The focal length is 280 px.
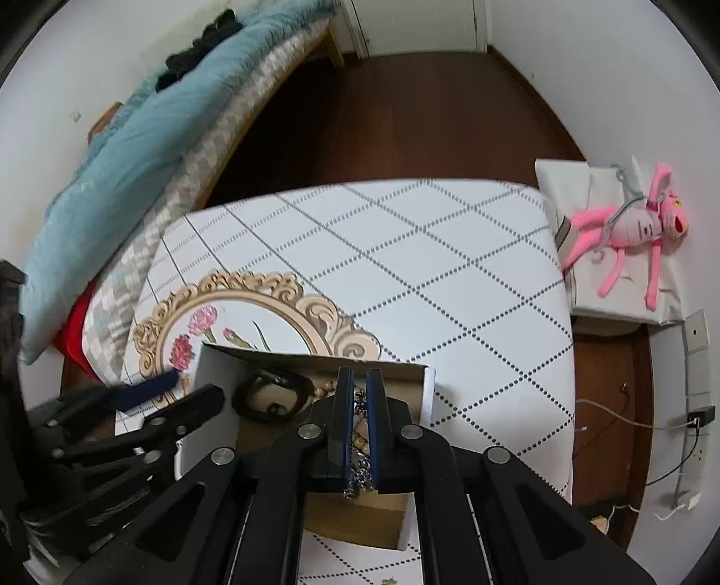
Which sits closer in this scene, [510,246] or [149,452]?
[149,452]

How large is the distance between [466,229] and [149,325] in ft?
1.433

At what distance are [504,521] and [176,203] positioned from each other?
2.044ft

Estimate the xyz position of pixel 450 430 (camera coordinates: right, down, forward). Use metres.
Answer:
(0.074, 0.110, 0.198)

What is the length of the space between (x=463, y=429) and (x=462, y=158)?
37.82 inches

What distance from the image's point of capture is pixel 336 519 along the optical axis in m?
0.152

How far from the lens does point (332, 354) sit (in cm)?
24.8

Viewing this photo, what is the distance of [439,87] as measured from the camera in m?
1.140

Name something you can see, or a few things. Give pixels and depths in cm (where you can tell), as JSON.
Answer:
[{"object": "silver chain", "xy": [359, 478]}, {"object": "pink plush toy", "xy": [634, 223]}, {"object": "blue quilt", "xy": [134, 132]}, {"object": "box", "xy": [430, 387], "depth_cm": 15.2}]

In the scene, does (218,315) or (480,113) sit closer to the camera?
(218,315)

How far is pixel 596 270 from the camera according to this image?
0.442m

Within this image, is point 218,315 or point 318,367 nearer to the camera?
point 318,367

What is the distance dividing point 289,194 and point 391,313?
8.51 inches

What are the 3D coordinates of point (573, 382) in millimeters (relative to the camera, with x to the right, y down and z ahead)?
(188, 76, 185)

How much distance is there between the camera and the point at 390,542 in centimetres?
12.0

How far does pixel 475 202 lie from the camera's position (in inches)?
10.93

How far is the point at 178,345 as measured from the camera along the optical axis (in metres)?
0.298

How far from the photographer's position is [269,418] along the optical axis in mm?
223
